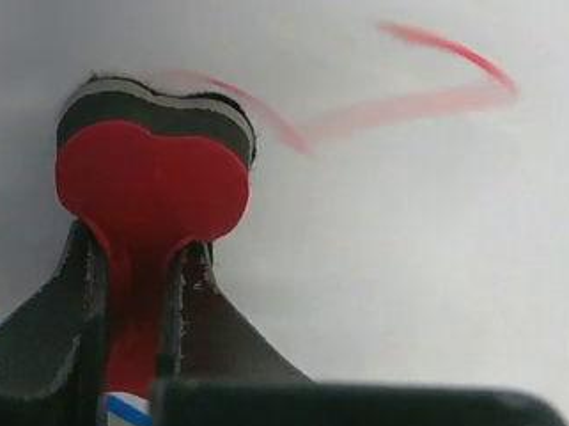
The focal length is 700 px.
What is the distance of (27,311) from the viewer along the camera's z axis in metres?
0.092

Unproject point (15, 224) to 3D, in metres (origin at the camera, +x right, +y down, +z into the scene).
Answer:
(-0.056, 0.003, 0.139)

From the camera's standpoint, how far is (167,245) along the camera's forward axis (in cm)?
12.2

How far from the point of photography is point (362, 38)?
122 mm

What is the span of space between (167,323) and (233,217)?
0.036 metres

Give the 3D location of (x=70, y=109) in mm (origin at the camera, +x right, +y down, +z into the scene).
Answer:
(-39, -19, 121)

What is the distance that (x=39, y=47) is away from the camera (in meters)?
0.119

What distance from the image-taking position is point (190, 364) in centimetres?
7.8

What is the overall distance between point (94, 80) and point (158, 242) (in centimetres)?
3.3

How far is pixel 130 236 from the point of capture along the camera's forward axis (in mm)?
122

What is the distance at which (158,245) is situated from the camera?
0.121 metres

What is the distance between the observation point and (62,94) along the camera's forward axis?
12.6cm

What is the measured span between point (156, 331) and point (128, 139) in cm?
4.1

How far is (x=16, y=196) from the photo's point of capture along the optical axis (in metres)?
0.136

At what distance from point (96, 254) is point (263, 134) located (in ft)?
0.126

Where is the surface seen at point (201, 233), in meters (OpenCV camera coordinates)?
(-0.015, 0.004, 0.124)

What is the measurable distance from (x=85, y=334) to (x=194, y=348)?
0.014 m
